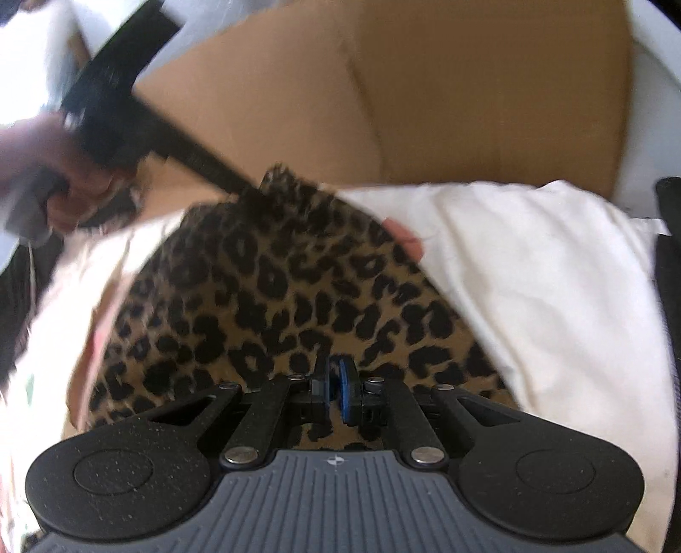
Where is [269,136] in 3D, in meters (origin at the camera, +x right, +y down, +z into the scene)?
(-0.081, -0.178, 0.330)

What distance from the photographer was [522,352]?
0.452 ft

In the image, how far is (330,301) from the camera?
17.8 centimetres

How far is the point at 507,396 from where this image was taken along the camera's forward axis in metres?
0.121

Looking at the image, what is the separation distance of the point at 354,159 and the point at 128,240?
30.0 centimetres

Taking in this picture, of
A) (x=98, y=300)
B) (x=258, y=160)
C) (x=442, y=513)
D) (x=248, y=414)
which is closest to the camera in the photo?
(x=442, y=513)

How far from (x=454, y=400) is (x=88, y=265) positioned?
464mm

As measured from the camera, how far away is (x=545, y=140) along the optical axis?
7.58 inches

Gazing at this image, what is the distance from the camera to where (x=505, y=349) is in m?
0.135

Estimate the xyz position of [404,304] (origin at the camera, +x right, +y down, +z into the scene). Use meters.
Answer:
(0.034, 0.008, 0.163)

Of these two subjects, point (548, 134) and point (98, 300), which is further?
point (98, 300)

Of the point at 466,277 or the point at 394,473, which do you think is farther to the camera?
the point at 466,277

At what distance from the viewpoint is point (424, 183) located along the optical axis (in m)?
0.291

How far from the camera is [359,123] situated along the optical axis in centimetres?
26.8

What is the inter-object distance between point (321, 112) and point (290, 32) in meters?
0.090

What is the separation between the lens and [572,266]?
15.0 centimetres

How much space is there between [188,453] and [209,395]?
0.088 ft
